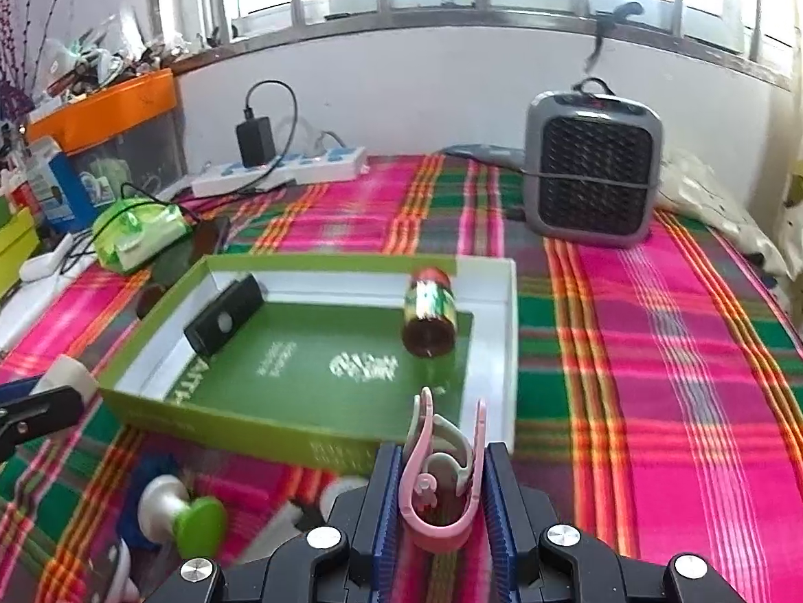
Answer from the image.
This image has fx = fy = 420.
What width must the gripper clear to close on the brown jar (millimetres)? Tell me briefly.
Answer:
Roughly 29 millimetres.
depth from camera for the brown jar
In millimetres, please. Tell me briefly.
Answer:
That's 228 millimetres.
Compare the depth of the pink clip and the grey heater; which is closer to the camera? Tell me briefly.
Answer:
Should be the pink clip.
